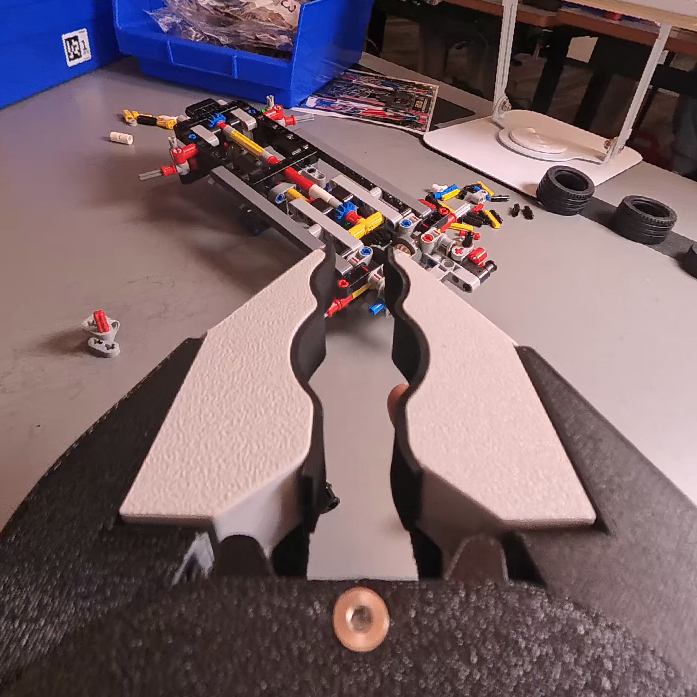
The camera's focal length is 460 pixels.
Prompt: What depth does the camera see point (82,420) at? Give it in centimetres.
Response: 20.5 cm

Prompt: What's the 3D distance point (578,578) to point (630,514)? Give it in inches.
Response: 0.5 in

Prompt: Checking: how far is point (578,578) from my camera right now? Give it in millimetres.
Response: 60 mm

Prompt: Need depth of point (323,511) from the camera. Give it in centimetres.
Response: 18.4 cm

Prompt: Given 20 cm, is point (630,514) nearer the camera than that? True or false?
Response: true

